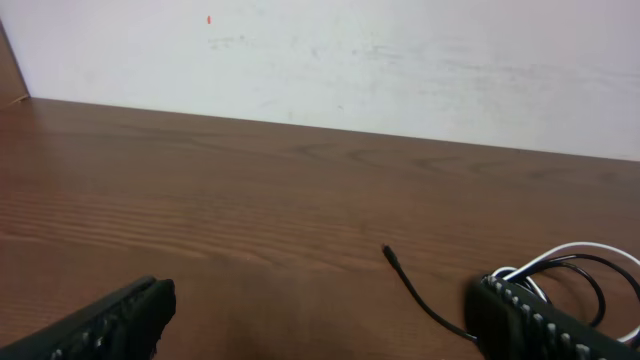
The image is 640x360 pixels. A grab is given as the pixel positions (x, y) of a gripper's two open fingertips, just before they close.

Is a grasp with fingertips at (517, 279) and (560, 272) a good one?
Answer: No

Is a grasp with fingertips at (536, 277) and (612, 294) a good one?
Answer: No

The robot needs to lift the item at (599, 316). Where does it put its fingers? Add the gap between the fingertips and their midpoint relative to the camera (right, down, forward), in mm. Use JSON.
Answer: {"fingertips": [[566, 302], [610, 295]], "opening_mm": 55, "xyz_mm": [256, 114, 308]}

